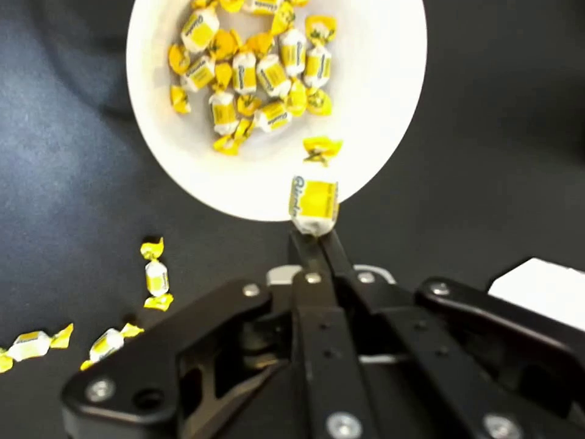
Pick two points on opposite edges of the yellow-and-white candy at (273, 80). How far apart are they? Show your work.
Physical span: about 2.7 cm
Opposite edges: (263, 58), (282, 98)
Apparent span = sqrt((282 - 263)^2 + (98 - 58)^2) = 44 px
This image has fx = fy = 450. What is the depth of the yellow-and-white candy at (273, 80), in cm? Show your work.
Depth = focal length * physical span / apparent span = 450 * 2.7 / 44 = 27.6 cm
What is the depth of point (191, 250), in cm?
34.1
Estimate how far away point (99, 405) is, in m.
0.082
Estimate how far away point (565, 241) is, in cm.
45.1
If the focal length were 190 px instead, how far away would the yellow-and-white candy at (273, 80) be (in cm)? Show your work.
Depth = focal length * physical span / apparent span = 190 * 2.7 / 44 = 11.7 cm
